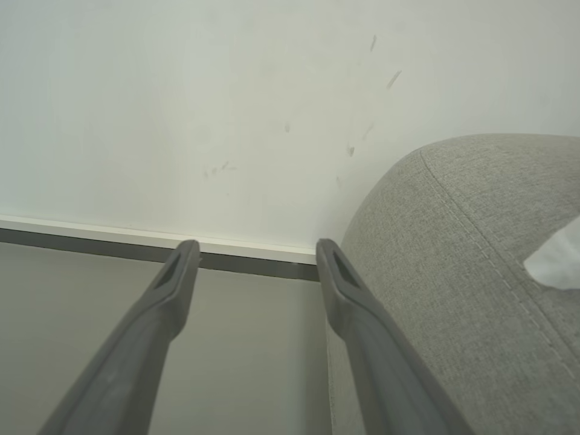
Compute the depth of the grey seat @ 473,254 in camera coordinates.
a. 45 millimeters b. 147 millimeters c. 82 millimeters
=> b
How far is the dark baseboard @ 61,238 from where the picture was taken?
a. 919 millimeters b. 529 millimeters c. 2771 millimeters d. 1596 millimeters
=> b
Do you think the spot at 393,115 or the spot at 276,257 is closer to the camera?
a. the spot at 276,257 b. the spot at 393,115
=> b
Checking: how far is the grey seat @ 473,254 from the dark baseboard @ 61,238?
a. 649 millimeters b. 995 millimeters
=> a
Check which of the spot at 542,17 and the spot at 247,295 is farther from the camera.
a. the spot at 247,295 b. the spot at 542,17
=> a
